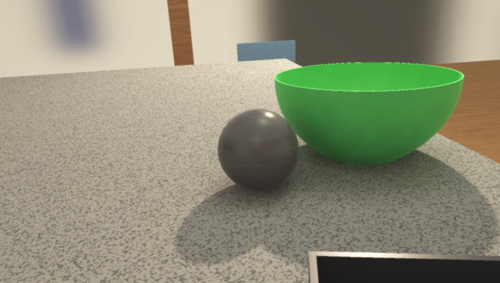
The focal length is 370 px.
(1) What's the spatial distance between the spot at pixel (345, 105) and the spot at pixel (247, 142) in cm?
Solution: 7.1
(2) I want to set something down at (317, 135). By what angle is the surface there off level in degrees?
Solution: 60
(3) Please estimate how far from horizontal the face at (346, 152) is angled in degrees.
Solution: 46
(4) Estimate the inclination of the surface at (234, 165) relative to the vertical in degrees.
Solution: 2
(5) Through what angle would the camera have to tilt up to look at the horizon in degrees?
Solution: 19
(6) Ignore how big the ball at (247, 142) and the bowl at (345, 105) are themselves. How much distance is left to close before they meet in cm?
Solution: 1.4
